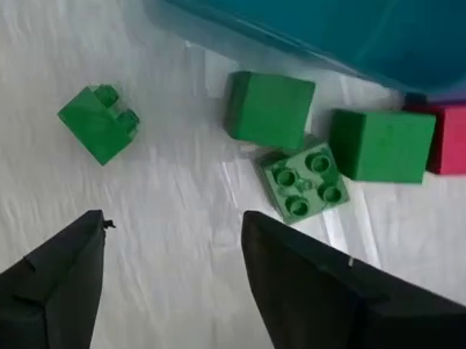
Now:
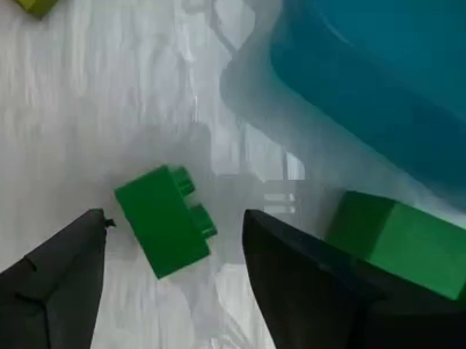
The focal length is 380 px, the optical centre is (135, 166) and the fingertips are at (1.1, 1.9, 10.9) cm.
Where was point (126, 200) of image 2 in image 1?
[68, 119]
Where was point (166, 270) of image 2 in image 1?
[106, 159]
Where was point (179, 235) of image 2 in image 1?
[109, 134]
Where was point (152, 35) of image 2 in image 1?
out of view
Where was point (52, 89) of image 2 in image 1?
[2, 51]
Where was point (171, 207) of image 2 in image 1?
[99, 116]
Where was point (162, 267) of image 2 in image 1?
[104, 158]
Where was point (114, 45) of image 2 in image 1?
[37, 5]
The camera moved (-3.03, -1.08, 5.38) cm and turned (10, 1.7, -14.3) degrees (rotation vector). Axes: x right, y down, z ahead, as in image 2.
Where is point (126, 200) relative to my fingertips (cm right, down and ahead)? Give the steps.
Match in image 1: (68, 119)
Lens distortion: small
Without the rotation = (68, 119) rotated by (-10, -1.7, 14.3) degrees = (63, 168)
Parallax in x = 63 - 126 = -63 px
Pixels from centre = 63 - 135 = -72 px
Depth = (focal length · move right - pixels from centre · move ahead) / parallax = (380 · (-3.03) - (-72) · 5.38) / (-63) = (-1151.4 - (-387.36)) / (-63) = -764.04 / (-63) = 12.1 cm
Right of the camera = (x - centre x) · depth / focal length = (126 - 135) · 12.1 / 380 = -0.3 cm
Down from the camera = (y - centre y) · depth / focal length = (200 - 166) · 12.1 / 380 = 1.1 cm
Offset = (right, down, depth) - fingertips = (-0.3, 1.1, 12.1) - (1.1, 1.9, 10.9) = (-1.4, -0.8, 1.2) cm
If I closed now, would that point be between the fingertips? maybe
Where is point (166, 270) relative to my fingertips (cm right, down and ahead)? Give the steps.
Match in image 1: (106, 159)
Lens distortion: small
Without the rotation = (106, 159) rotated by (-10, -1.7, 14.3) degrees = (89, 217)
Parallax in x = 89 - 166 = -77 px
Pixels from centre = 89 - 135 = -46 px
Depth = (focal length · move right - pixels from centre · move ahead) / parallax = (380 · (-3.03) - (-46) · 5.38) / (-77) = (-1151.4 - (-247.48)) / (-77) = -903.92 / (-77) = 11.7 cm
Right of the camera = (x - centre x) · depth / focal length = (166 - 135) · 11.7 / 380 = 1.0 cm
Down from the camera = (y - centre y) · depth / focal length = (270 - 166) · 11.7 / 380 = 3.2 cm
Offset = (right, down, depth) - fingertips = (1.0, 3.2, 11.7) - (1.1, 1.9, 10.9) = (-0.1, 1.3, 0.8) cm
If I closed now, would that point be between the fingertips? maybe
